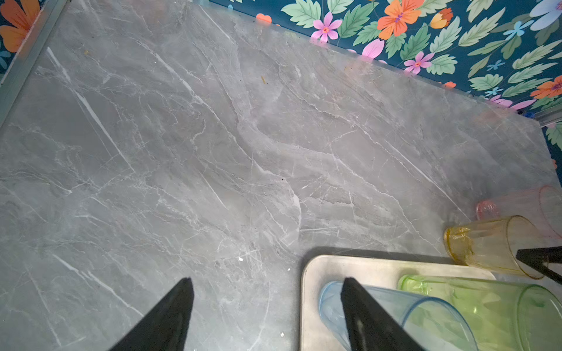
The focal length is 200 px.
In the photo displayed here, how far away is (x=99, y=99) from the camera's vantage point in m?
0.274

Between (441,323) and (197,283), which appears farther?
(197,283)

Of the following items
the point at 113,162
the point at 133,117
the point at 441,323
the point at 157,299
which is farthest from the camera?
the point at 133,117

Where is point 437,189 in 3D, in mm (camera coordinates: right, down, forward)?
(336, 23, 395)

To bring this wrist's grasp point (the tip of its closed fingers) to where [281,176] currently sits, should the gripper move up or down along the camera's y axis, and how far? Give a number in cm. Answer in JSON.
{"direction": "up", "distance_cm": 5.2}

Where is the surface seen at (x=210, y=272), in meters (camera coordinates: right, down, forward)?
(-0.076, 0.115, 0.255)

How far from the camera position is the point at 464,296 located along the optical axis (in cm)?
26.1

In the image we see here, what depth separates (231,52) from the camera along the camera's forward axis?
352mm

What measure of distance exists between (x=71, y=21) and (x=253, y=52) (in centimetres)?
27.3

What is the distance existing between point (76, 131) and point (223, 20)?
29.4cm

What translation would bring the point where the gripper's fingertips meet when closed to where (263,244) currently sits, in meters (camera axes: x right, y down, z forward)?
(-0.009, 0.039, 0.186)

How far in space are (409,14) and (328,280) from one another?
1.588ft

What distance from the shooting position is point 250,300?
0.847 ft

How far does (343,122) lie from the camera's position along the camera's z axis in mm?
377

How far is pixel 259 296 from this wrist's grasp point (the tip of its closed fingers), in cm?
19.5

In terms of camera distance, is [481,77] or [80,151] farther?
[481,77]

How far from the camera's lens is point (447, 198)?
39.6 centimetres

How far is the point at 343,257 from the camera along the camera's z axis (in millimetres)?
297

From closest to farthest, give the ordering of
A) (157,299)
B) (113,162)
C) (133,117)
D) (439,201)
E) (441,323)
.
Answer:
1. (441,323)
2. (157,299)
3. (113,162)
4. (133,117)
5. (439,201)

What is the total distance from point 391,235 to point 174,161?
368mm

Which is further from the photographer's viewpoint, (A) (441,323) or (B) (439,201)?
(B) (439,201)

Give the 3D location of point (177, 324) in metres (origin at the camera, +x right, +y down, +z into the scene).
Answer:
(-0.037, 0.055, 0.078)

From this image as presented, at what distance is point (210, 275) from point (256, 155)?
0.171 m

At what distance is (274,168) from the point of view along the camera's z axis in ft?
1.035

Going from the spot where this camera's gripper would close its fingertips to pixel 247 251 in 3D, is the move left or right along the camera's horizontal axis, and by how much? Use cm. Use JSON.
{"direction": "left", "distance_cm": 3.1}

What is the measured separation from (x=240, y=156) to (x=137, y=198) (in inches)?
5.75

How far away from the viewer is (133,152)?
26.8 cm
